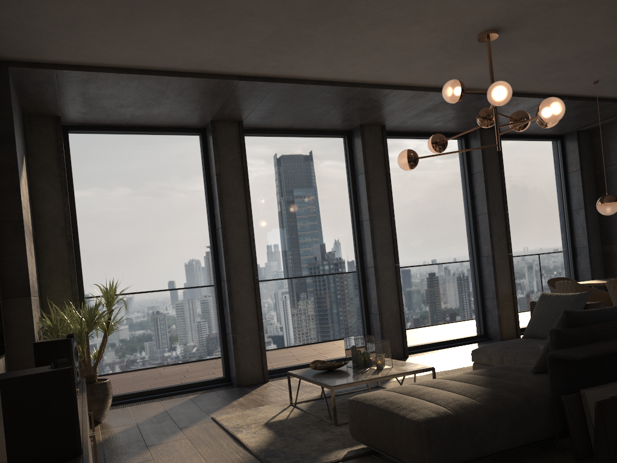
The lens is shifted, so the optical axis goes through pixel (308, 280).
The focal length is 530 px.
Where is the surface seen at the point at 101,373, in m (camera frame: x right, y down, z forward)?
(-2.22, 1.00, 5.69)

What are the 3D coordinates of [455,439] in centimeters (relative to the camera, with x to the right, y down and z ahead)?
(76, 82, 274)

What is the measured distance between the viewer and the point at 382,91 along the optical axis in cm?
558

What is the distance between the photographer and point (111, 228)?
5.79 m

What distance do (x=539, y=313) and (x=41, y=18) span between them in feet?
15.1

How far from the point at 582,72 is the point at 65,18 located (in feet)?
16.8

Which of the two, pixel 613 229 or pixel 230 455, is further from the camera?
pixel 613 229

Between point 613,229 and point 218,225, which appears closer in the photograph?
point 218,225

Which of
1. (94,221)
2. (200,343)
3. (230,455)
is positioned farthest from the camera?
(200,343)

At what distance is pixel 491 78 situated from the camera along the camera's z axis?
14.9 feet

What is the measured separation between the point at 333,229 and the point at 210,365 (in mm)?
2295

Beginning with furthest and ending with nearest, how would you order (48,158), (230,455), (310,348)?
(310,348)
(48,158)
(230,455)

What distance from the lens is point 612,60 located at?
5.49 metres

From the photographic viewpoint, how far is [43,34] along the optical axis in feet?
12.5

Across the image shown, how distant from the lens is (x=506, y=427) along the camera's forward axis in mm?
2867

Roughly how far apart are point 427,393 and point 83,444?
1.88 meters

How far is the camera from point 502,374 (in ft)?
11.3

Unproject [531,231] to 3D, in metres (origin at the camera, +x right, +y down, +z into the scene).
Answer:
(3.43, -0.75, 8.18)

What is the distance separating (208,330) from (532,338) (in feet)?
11.4

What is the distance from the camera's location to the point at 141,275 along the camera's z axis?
19.3ft

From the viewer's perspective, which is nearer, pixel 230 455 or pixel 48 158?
pixel 230 455

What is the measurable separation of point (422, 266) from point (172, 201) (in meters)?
3.45

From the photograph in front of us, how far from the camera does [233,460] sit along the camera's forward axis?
344 centimetres
